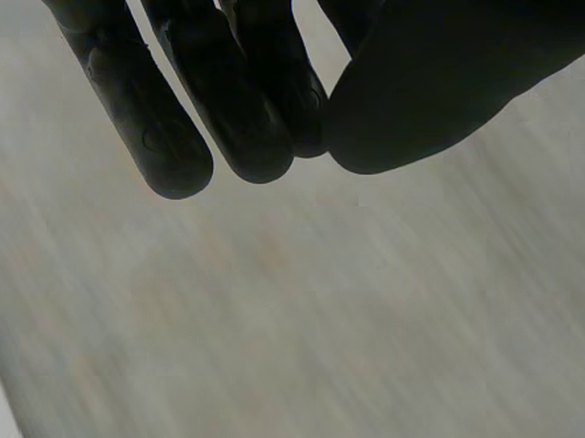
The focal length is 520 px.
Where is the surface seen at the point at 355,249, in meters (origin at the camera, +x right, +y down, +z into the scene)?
(0.071, 0.034, 0.584)

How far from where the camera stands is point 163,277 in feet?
1.950

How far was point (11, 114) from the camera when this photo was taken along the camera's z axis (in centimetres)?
64.2

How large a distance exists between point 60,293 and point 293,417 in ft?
0.963

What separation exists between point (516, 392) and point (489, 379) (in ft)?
0.103

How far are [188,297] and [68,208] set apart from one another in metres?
0.179

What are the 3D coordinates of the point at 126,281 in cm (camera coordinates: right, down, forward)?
(-18.6, 6.9, 59.7)

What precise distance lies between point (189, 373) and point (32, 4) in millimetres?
504

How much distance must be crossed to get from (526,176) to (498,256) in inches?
3.92

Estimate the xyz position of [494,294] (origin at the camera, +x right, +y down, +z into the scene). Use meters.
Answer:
(0.222, 0.083, 0.566)

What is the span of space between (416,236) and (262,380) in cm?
23.0

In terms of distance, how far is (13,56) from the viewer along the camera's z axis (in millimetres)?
655

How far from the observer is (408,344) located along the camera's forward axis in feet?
1.848

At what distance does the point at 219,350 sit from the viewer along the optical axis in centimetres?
57.6

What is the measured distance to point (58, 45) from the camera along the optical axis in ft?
2.142

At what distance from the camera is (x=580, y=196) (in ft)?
1.892

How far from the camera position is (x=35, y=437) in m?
0.576

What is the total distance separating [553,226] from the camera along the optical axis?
1.881 feet
